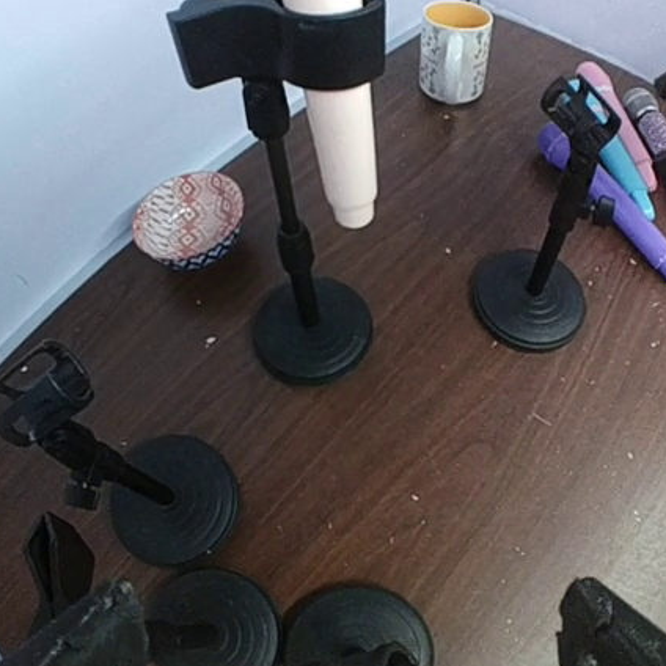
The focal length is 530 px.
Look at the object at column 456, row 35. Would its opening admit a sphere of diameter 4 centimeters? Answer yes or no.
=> Yes.
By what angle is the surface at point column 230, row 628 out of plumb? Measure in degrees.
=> 86 deg.
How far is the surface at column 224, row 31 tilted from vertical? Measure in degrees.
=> 3 deg.
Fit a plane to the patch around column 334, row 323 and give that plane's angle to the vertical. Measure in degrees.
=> 87 deg.
